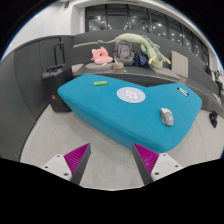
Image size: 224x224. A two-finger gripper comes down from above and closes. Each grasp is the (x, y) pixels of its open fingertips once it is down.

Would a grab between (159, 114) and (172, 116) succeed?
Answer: Yes

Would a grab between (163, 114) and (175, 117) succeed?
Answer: No

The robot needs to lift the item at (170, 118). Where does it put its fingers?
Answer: [[161, 120], [174, 123]]

